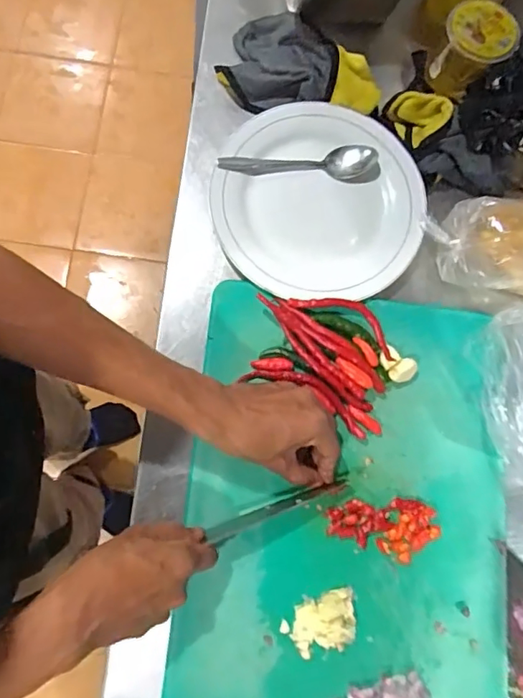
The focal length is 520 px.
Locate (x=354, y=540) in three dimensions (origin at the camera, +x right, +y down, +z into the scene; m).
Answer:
(0.081, 0.170, 0.507)

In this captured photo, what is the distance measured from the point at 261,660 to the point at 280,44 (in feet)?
2.026

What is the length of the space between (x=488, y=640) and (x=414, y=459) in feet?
0.526

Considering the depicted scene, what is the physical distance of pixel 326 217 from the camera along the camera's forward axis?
1.806 ft

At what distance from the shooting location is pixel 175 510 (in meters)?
0.500

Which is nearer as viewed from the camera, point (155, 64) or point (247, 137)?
point (247, 137)

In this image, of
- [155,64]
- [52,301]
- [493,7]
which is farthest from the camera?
[155,64]

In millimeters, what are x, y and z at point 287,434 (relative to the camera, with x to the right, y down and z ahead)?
(19, 67, 434)

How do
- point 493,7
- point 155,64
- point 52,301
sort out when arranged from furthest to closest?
1. point 155,64
2. point 493,7
3. point 52,301

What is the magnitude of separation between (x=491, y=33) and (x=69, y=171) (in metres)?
1.253

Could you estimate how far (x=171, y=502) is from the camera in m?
0.501

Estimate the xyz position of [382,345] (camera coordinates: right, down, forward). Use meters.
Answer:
(0.114, -0.007, 0.522)

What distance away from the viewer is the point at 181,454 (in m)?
0.507

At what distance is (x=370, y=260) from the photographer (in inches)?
21.36

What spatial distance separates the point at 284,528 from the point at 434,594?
0.142 m

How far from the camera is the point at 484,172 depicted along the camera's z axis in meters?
0.564

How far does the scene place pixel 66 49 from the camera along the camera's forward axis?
1.439m

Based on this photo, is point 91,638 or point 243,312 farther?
point 243,312

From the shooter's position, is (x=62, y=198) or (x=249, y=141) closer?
(x=249, y=141)

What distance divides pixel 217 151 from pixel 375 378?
28.5cm

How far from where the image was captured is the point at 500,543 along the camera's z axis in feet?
1.725

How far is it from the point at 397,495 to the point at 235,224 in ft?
1.009

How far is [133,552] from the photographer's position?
1.285 feet
